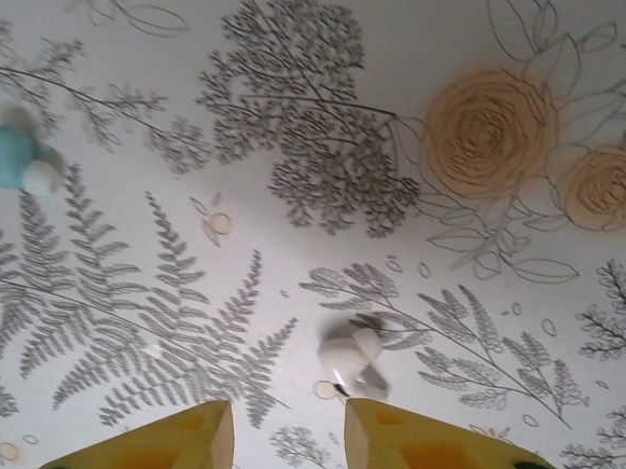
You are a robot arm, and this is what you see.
sideways move needed to align with the teal earbud at pixel (4, 154)? No need to be exact. Answer in a sentence.
Taken left-right from the claw, the teal earbud at pixel (4, 154) is located 9 cm to the left.
The pale earbud at pixel (351, 354) within 10 cm of the fingers' ends? (yes/no)
yes
As viewed from the wrist camera, by how much is the teal earbud at pixel (4, 154) above or below the gripper's line? No need to be exact. Answer in a sentence.
The up/down offset of the teal earbud at pixel (4, 154) from the tool axis, in the end effector's frame, is 4 cm up.
Tell me the distance from the viewpoint to the teal earbud at pixel (4, 154). No need to be exact. Answer in a sentence.
The camera sees the teal earbud at pixel (4, 154) at a depth of 14 cm.
